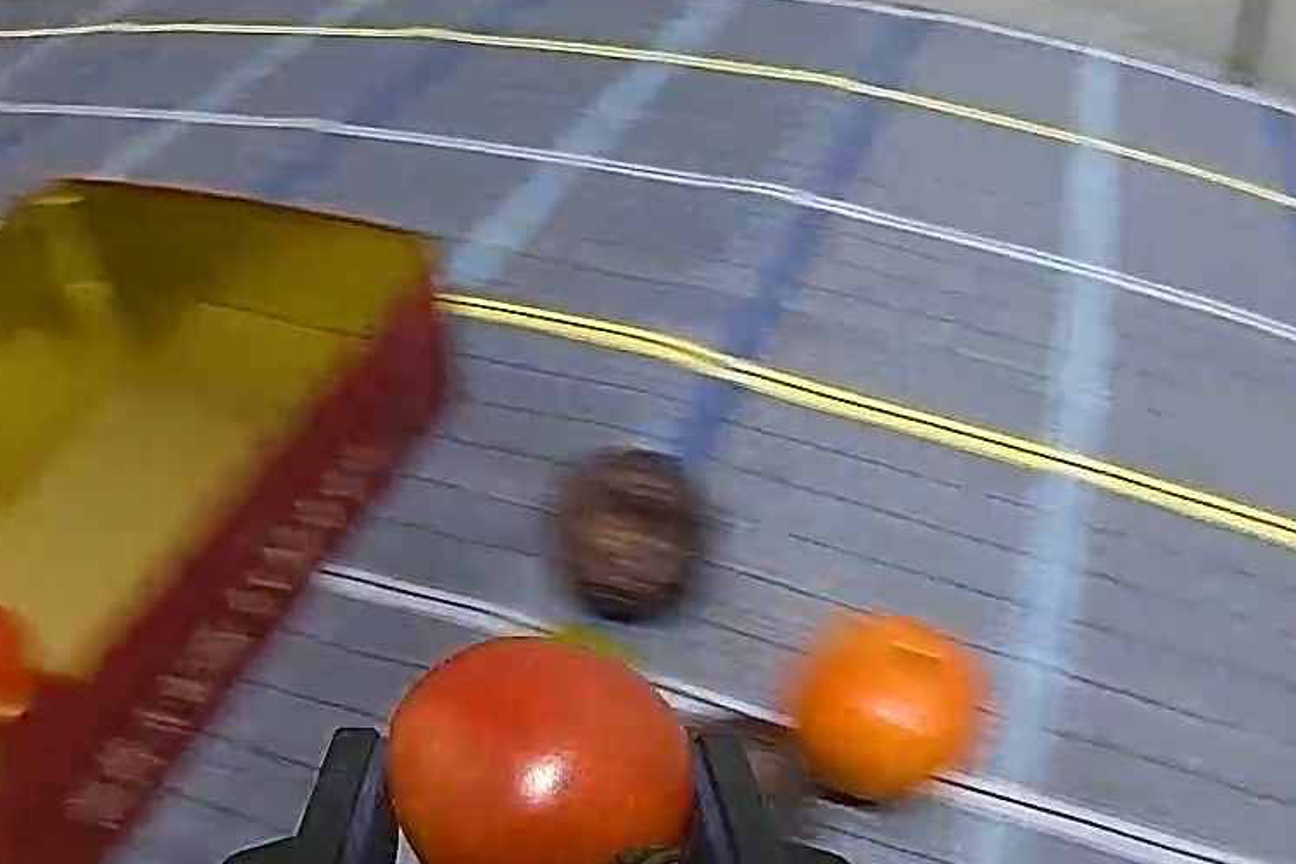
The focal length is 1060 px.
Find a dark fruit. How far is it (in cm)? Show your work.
Position in the image: (630, 533)
Edge pixels: (632, 449), (632, 621)
Apparent span = 621 − 449 = 172 px
Physical span ≈ 4.1 cm
Depth = focal length × physical span / apparent span = 1060 × 4.1 / 172 = 25.3 cm
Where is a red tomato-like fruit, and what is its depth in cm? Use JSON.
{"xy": [541, 785], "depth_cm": 9.9}
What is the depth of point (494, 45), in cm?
50.7
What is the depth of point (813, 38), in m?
0.487
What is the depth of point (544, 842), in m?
0.099
